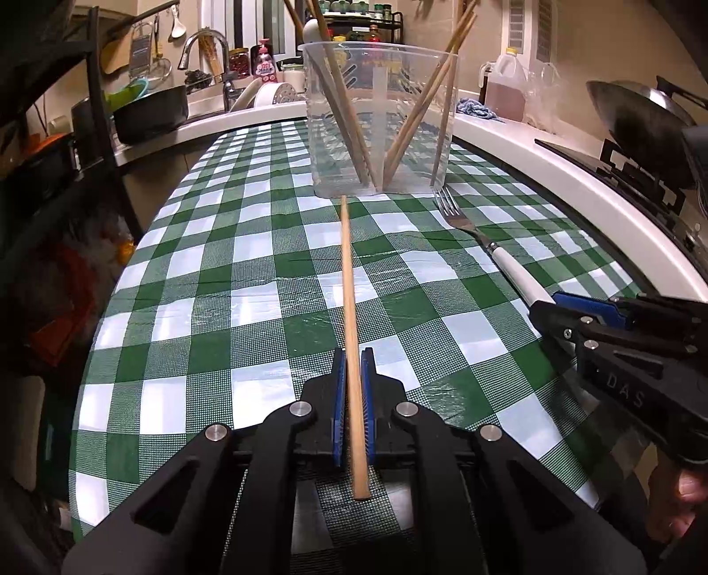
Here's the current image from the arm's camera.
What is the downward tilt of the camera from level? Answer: about 45°
